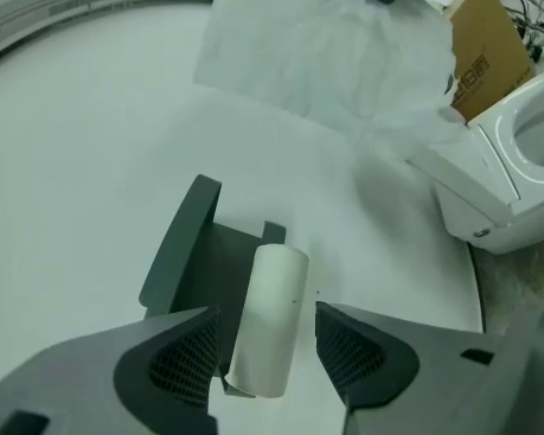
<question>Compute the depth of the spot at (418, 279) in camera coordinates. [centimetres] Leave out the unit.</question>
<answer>33.2</answer>
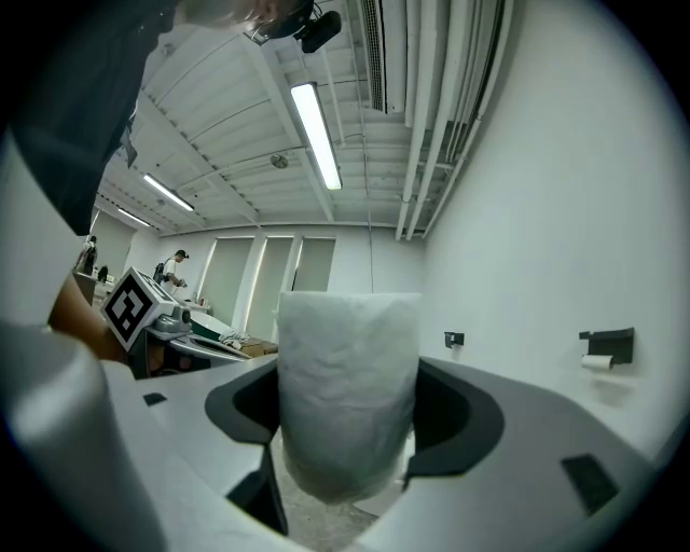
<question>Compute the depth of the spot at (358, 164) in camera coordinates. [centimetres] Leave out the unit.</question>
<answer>176.7</answer>
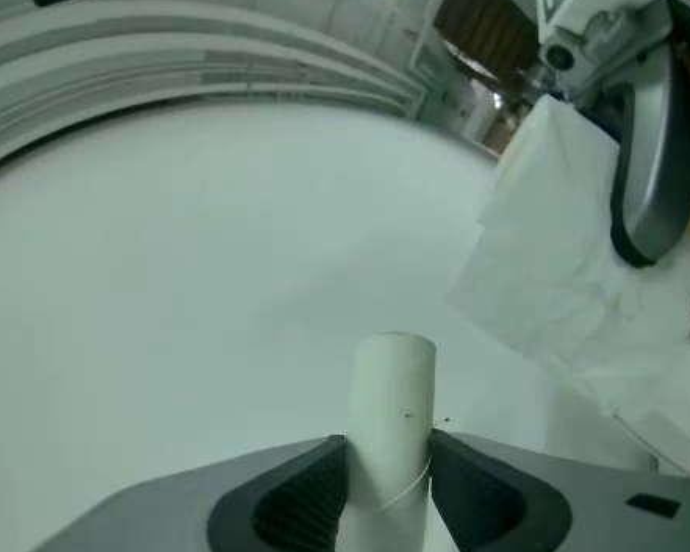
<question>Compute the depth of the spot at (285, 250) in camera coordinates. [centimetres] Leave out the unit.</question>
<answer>35.4</answer>
